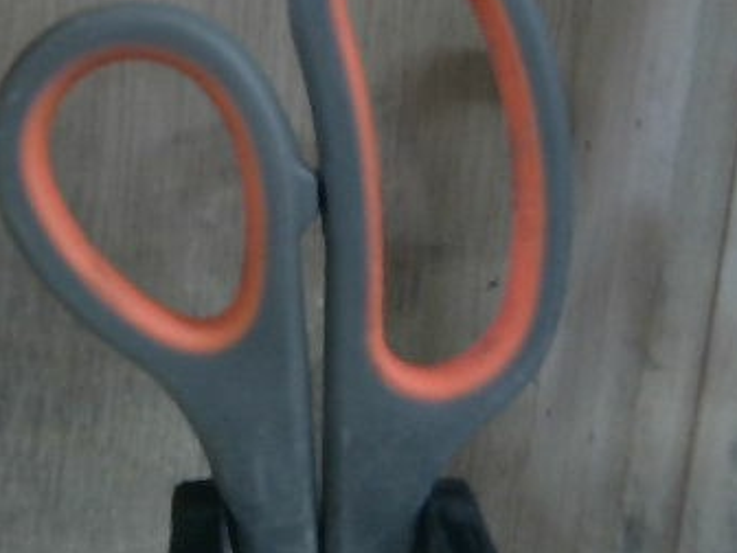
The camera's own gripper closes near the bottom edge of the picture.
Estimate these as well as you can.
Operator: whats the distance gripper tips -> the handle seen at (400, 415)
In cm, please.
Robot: 3.3
